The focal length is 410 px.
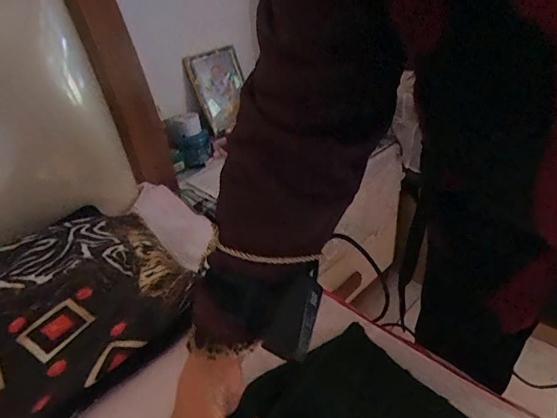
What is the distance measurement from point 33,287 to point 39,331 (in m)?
0.07

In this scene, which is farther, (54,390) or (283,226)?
(54,390)

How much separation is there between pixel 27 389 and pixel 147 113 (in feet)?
1.87

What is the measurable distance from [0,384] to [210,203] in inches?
18.66

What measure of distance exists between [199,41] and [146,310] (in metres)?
0.78

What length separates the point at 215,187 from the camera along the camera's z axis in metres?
0.88

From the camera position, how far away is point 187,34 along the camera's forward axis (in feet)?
3.28

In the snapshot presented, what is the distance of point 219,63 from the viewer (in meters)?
1.03

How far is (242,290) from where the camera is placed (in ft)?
1.10

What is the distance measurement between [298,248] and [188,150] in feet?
2.20

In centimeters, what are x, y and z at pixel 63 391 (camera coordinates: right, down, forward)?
(-21.6, 18.3, 41.4)

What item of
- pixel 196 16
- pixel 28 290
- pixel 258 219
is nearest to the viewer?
pixel 258 219

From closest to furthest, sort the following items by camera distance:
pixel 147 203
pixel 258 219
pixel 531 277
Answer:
pixel 258 219, pixel 531 277, pixel 147 203

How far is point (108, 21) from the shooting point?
79.0cm

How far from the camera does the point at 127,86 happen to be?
0.79m

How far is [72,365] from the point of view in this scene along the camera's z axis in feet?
1.46

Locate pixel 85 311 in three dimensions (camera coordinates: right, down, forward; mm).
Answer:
(-232, 124, 498)

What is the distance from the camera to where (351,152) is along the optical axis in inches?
13.74

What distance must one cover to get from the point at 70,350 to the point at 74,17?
51.3cm

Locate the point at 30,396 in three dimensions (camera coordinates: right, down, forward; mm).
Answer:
(-247, 187, 413)

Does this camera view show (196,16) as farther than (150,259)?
Yes

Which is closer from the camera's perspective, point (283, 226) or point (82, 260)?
point (283, 226)

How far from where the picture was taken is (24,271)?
1.747ft
